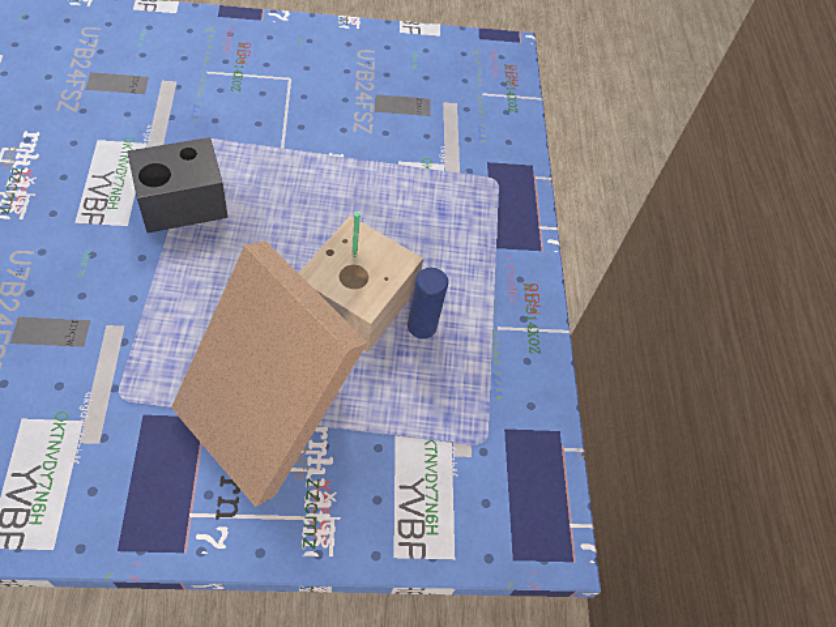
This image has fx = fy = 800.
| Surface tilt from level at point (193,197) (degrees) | 90 |
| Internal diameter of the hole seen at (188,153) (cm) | 1.8 |
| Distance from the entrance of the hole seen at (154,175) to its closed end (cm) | 2.2 |
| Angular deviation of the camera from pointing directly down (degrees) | 32 |
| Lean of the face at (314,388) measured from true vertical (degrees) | 30 |
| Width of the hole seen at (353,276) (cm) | 2.9 |
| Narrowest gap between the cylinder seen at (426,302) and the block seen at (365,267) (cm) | 1.3 |
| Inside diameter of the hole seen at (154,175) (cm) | 3.2 |
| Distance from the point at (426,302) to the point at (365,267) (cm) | 7.7 |
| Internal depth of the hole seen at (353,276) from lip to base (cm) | 1.9 |
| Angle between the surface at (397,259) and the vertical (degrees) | 90 |
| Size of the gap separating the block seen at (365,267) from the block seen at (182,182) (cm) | 12.8 |
